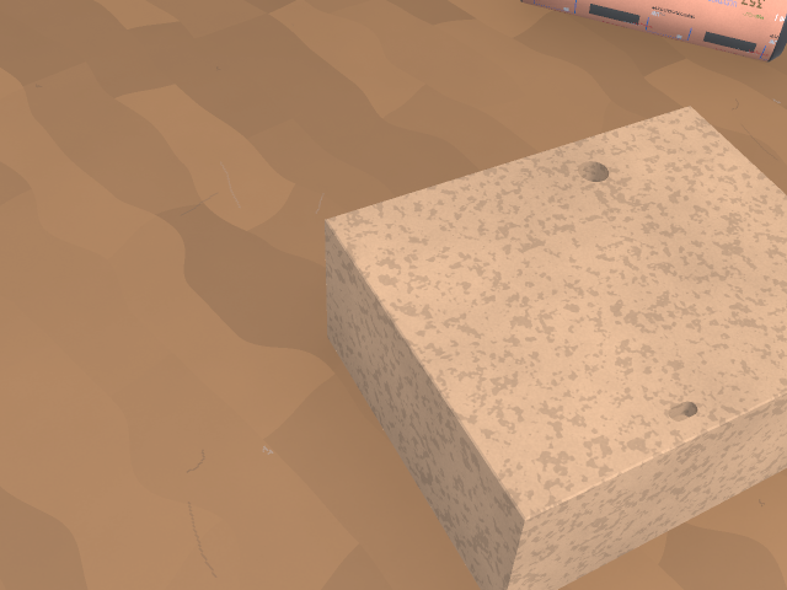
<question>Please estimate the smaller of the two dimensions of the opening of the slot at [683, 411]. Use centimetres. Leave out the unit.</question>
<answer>0.5</answer>
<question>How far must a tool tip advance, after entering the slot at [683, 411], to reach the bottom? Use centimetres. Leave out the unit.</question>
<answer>0.6</answer>
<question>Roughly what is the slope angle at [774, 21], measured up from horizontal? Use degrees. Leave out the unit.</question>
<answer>77</answer>
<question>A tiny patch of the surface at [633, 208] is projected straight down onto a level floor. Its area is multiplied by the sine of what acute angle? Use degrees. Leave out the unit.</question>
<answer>90</answer>
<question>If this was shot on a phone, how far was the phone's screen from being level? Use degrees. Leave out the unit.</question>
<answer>42</answer>
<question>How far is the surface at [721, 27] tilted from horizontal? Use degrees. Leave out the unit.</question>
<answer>83</answer>
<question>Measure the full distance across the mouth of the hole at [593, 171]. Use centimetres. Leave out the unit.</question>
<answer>1.1</answer>
